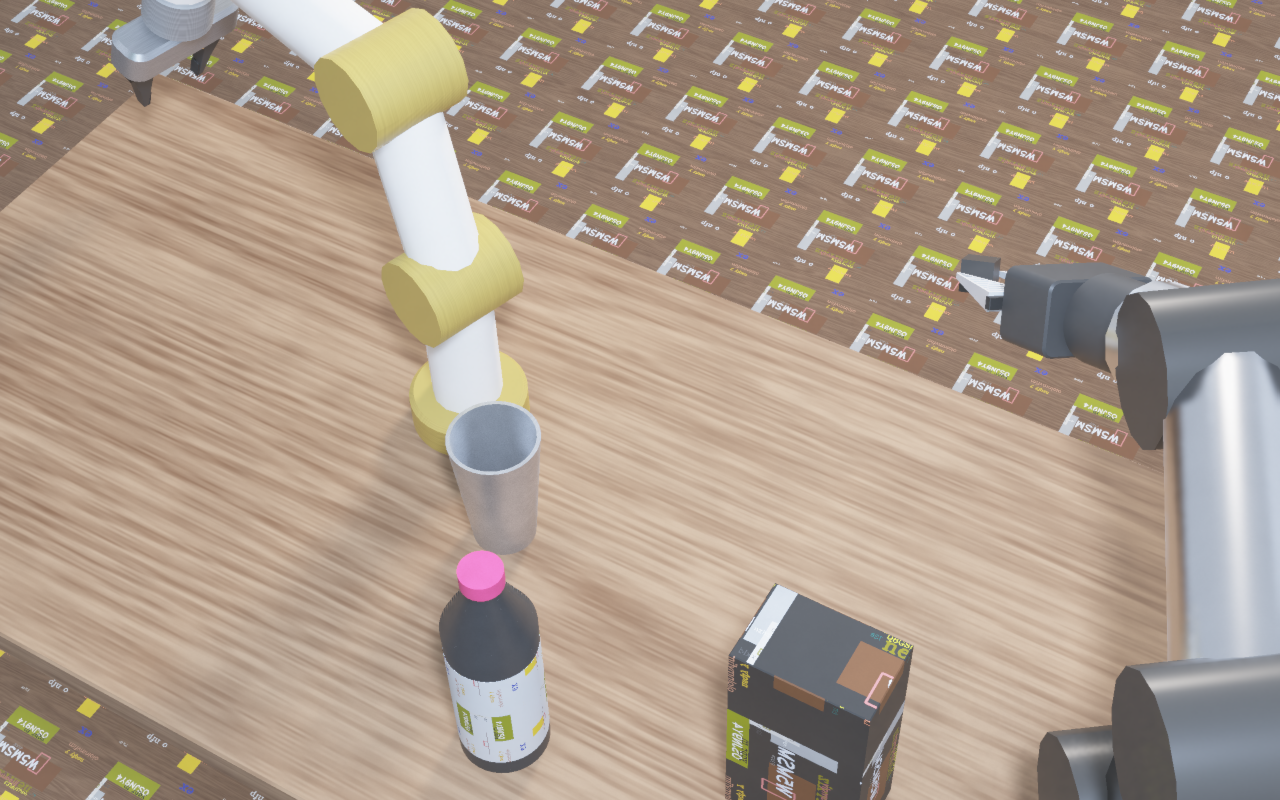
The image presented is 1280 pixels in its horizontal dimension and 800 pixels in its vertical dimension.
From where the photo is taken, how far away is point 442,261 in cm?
135.6

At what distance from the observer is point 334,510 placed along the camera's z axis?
4.786 feet

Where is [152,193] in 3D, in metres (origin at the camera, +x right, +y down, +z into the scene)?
(-0.444, -0.188, 1.700)

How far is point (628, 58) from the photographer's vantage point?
327.9 cm

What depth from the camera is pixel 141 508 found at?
146.5 cm

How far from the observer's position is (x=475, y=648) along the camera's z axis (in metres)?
1.195

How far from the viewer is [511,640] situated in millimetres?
1198

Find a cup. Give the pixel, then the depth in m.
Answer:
[503,492], 1.356 m

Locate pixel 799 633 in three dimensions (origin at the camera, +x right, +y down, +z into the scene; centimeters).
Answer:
(9.9, 14.5, 115.8)

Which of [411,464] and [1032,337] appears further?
[411,464]

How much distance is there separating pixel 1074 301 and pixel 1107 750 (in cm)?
31.6

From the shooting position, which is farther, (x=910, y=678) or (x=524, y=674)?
(x=910, y=678)

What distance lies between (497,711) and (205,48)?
2.339 feet

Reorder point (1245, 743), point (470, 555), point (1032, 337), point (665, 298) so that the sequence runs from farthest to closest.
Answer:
point (665, 298) > point (1032, 337) > point (470, 555) > point (1245, 743)

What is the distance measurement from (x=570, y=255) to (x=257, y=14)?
1.240 ft

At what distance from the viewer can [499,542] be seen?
55.60 inches

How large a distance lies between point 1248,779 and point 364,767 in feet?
2.115

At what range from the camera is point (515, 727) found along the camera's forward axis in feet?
4.145
